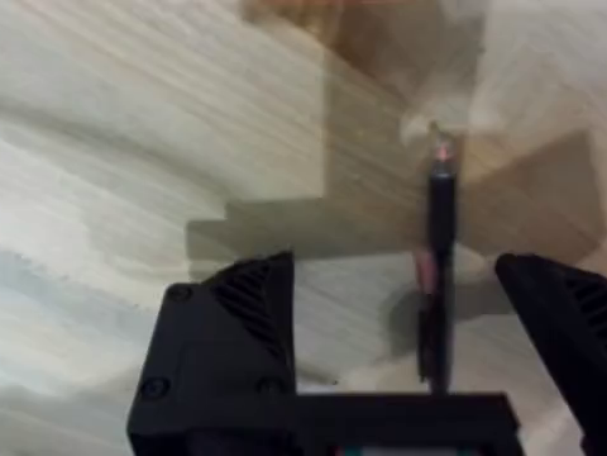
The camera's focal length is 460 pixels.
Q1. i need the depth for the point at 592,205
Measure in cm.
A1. The depth is 21.2 cm.

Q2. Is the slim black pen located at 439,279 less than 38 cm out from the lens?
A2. yes

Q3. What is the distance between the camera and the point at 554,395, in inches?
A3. Depth: 10.7 in.

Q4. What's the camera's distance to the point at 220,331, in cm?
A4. 12.2 cm or so.

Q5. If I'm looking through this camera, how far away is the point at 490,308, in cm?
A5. That's 23.4 cm.

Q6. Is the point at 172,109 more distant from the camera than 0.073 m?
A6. yes

